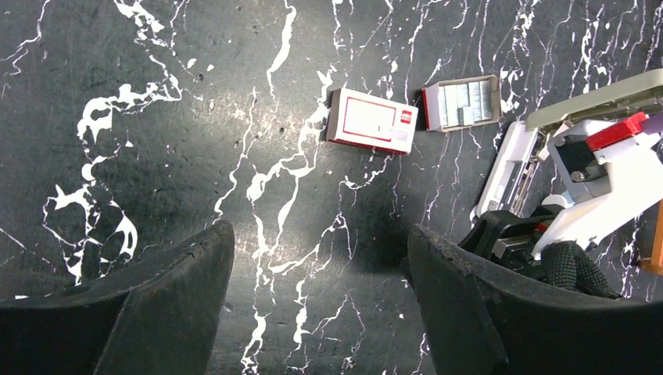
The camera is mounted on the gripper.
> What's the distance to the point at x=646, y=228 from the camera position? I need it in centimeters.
45.1 centimeters
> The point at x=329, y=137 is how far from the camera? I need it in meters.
0.253 meters
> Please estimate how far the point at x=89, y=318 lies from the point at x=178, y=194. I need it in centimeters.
17.6 centimeters
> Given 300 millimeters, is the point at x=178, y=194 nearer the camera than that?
yes
